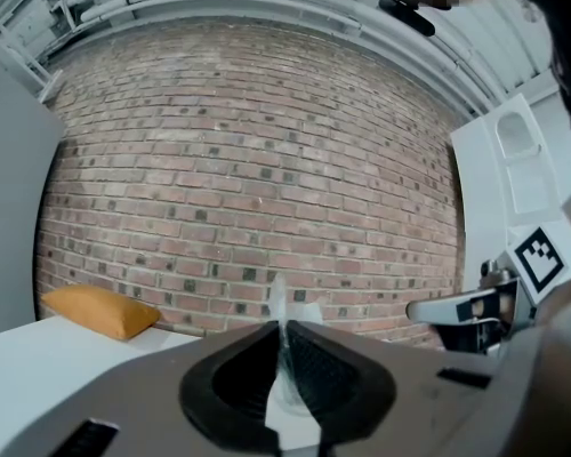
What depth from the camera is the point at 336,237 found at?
2.037 feet

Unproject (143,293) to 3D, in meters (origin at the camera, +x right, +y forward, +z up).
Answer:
(-0.489, 0.461, -0.219)

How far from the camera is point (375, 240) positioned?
656mm

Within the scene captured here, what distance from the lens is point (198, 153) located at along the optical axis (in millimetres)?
555

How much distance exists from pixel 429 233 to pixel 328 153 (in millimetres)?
645

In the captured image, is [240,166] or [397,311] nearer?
[240,166]

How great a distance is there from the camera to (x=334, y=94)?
0.713 meters

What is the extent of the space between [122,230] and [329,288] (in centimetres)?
78.2

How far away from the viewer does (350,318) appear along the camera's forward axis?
1.960 feet

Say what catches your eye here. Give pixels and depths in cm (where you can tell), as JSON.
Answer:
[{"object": "brick wall", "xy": [250, 174], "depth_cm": 58.3}, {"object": "small package", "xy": [292, 401]}]

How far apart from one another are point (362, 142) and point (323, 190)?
0.325 m

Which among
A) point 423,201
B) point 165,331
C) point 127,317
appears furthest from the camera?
point 423,201

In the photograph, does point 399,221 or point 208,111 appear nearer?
point 208,111

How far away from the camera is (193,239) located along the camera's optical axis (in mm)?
520

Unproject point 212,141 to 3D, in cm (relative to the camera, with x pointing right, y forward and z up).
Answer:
(-26.3, 57.1, 32.7)

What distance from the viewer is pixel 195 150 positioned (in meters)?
0.554

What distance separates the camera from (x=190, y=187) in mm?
536

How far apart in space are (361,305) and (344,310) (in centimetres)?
7.8
